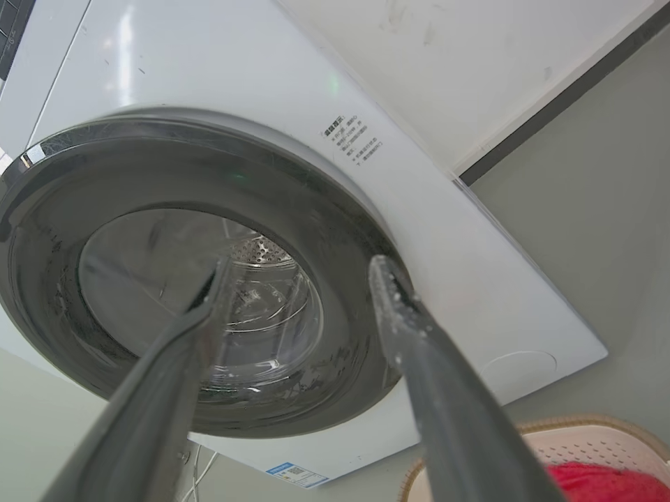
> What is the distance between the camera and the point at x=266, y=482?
Approximately 34.9 inches.
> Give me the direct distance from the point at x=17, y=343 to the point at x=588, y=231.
Approximately 38.2 inches.
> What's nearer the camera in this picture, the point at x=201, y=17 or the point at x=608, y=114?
The point at x=201, y=17.
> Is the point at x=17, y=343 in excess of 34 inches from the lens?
No.
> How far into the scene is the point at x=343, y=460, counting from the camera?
Approximately 26.5 inches.
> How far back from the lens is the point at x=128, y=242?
Approximately 15.5 inches.
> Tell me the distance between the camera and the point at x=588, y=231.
Approximately 26.3 inches.
